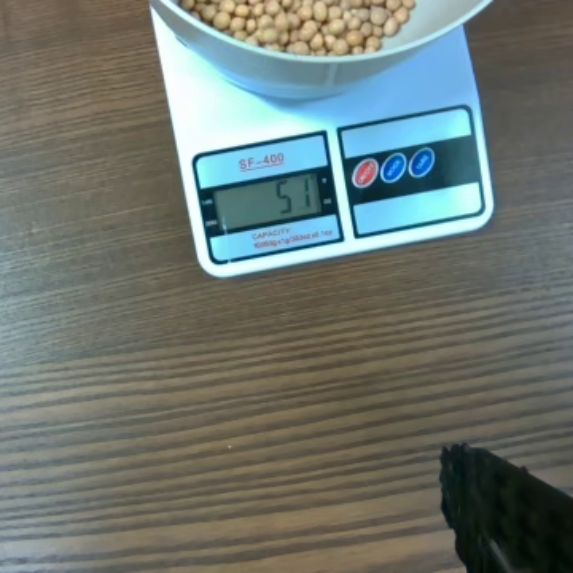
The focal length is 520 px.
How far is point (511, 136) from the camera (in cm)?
27.6
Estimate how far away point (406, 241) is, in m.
0.259
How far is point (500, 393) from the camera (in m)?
0.271
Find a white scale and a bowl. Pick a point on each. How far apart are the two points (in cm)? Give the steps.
White scale: at (347, 174), depth ≈ 25.6 cm
Bowl: at (276, 74), depth ≈ 19.2 cm
Difference across the image ≈ 4.9 cm
Depth difference = 25.6 - 19.2 = 6.4 cm
Straight-line distance = √(difference across the image² + depth difference²) = √(4.9² + 6.4²) = 8.1 cm
